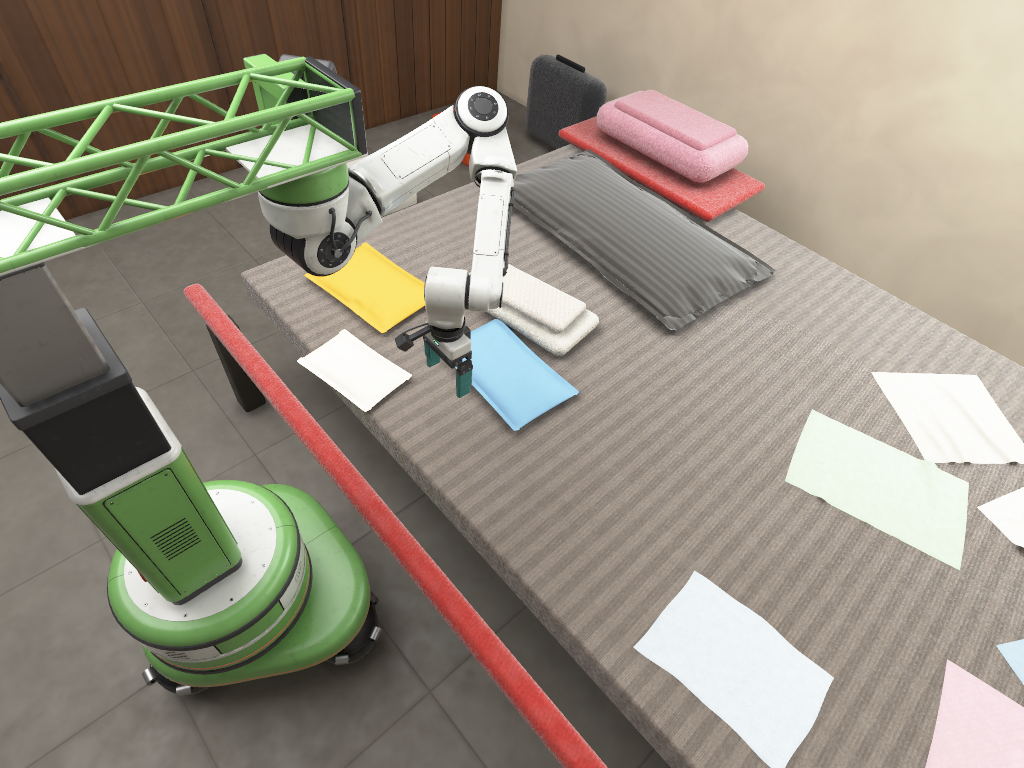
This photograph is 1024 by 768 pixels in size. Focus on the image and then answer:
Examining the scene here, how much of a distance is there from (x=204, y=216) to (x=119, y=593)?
2.236 m

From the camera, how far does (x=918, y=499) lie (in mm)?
1566

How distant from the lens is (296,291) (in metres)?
1.907

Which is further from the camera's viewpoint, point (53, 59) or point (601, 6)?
point (601, 6)

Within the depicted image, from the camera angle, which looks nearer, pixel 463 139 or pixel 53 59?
pixel 463 139

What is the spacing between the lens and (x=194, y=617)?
122.8 cm

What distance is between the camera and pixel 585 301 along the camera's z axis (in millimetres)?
1987

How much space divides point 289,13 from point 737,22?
7.125ft

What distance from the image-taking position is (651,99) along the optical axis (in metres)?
2.585

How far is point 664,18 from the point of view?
3.034 m

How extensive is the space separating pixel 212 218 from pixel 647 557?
2670 mm

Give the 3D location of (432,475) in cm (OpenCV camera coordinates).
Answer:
(-20.0, 23.0, 149.8)

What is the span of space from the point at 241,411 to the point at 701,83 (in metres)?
2.695

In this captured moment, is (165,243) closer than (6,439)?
No

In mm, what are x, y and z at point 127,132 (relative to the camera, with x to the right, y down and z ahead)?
(-1805, -1181, 2802)

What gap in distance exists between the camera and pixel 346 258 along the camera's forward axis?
1.025 meters

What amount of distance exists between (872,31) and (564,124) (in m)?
1.555

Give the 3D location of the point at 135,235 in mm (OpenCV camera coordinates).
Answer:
(-1775, -700, 2814)

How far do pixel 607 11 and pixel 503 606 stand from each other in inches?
122.72

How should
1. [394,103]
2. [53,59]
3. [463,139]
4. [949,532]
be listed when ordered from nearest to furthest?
[463,139]
[949,532]
[53,59]
[394,103]

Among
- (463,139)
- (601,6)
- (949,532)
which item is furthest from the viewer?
(601,6)

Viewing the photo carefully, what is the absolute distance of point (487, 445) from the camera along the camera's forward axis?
157.1 cm

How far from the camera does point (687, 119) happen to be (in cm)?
248.3
